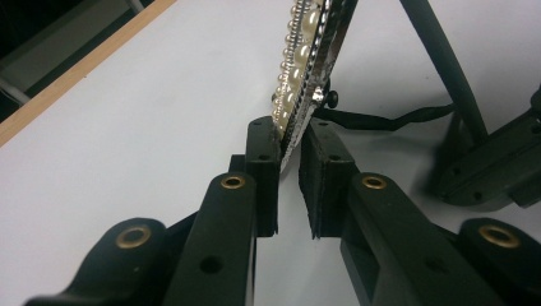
The spot at pixel (463, 241) — depth (centimeters)?
Answer: Around 6.1 cm.
From the camera's point of view, which is nearer: the spot at pixel (72, 17) or the spot at pixel (416, 86)?
Answer: The spot at pixel (416, 86).
Between the spot at pixel (282, 119) and the spot at pixel (83, 151), which is at greater depth?
Answer: The spot at pixel (83, 151).
